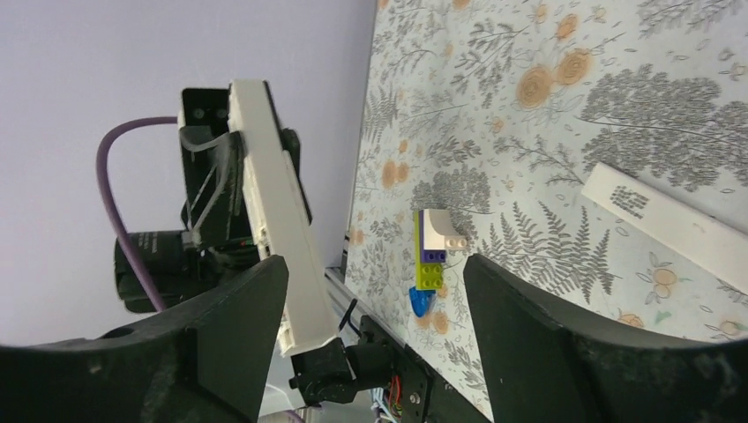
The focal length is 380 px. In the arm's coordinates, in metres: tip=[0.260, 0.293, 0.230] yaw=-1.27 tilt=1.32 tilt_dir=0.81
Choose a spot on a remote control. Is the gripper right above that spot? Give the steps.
Remote control: pixel (675, 222)
Going straight down, the gripper lands at: (679, 262)
Gap right in the image ≈ 0.003 m
Gap up in the image ≈ 0.025 m
Image right, in the arm's axes = (cos(yaw), sin(yaw)) = (cos(-1.27), sin(-1.27)) = (0.296, -0.955)
Image up, in the arm's axes = (-sin(yaw), cos(yaw)) = (0.955, 0.296)
Move = gap right × image right + gap up × image up = 0.003 × (0.296, -0.955) + 0.025 × (0.955, 0.296) = (0.025, 0.005) m
New position = tip + move = (0.260, 0.293) + (0.025, 0.005) = (0.285, 0.298) m
Distance to move = √(0.025² + 0.005²) = 0.025 m
Lined up (within 0.02 m)? 0.025 ≥ 0.02, so no
